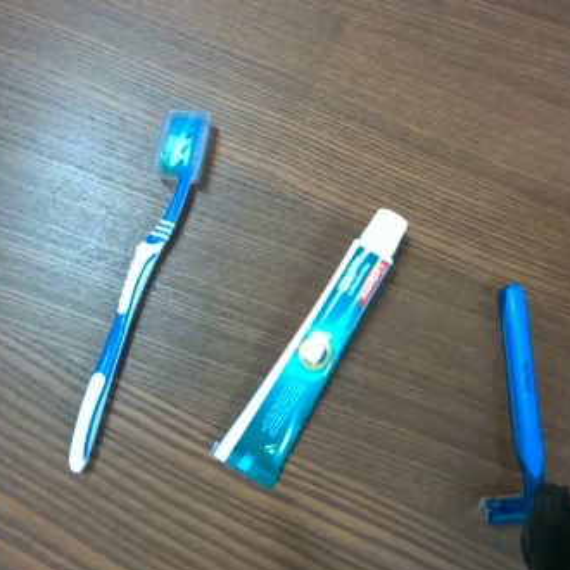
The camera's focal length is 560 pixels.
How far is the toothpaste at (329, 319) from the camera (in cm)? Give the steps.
True size ~ 14.3 cm
Edge pixels: (240, 472), (392, 213)
Size in the image = sqrt((392 - 240)**2 + (472 - 213)**2) = 300 px
Depth = focal length * true size / size in the image = 560 * 14.3 / 300 = 26.7 cm
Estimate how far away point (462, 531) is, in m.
0.271
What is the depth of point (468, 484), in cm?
27.2
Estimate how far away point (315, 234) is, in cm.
28.4
